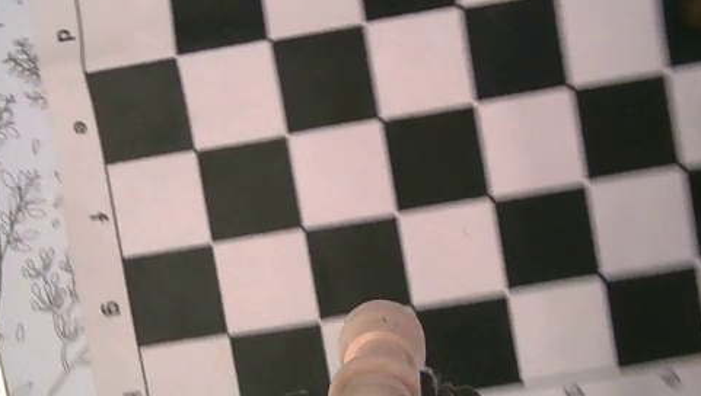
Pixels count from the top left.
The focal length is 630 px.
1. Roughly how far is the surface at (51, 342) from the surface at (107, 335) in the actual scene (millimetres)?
24 mm.
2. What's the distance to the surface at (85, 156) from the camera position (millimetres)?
253 mm.
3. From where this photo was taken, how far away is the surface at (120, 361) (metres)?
0.254 m.
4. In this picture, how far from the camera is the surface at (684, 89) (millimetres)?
234 mm.
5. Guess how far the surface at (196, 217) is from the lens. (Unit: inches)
9.8 in.
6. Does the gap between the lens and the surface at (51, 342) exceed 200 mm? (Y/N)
Y.
